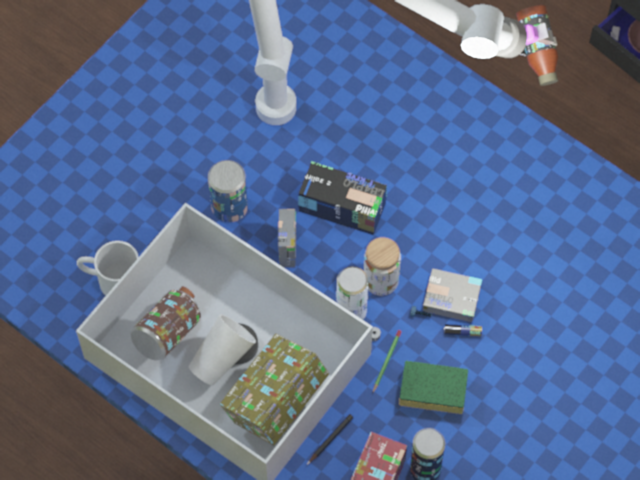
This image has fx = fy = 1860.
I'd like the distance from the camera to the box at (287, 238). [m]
3.24 metres.

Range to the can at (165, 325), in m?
3.12 metres.

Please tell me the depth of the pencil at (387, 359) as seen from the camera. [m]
3.23 metres.

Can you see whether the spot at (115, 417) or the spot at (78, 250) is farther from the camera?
The spot at (115, 417).

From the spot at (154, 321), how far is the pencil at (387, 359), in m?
0.42 metres.

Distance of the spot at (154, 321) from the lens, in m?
3.12 metres.

